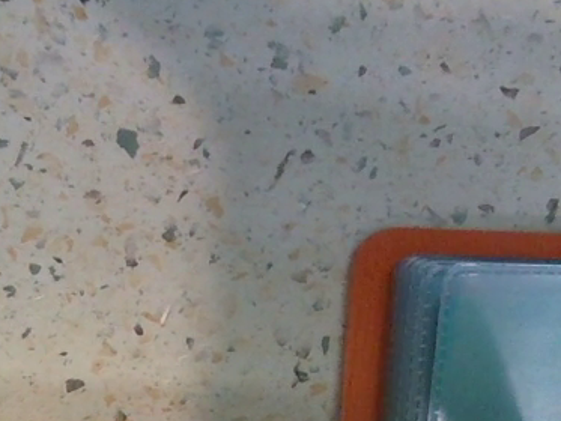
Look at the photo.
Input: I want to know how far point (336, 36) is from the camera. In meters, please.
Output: Depth: 0.10 meters.
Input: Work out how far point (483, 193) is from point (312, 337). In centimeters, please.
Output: Around 4 centimeters.
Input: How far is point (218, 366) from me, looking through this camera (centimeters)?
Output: It's 10 centimeters away.
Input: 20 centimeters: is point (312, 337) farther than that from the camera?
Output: No
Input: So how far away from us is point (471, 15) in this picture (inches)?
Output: Close to 4 inches.
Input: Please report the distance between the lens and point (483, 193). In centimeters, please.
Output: That's 10 centimeters.
